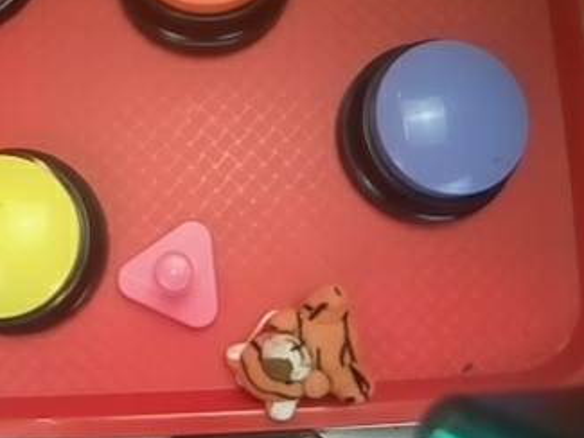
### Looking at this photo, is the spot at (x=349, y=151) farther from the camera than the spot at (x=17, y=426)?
yep

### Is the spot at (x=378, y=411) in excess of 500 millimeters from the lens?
nope

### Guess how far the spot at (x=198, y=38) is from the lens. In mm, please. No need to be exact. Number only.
285

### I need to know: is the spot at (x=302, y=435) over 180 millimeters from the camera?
yep

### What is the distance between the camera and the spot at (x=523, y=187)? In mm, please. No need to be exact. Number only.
314

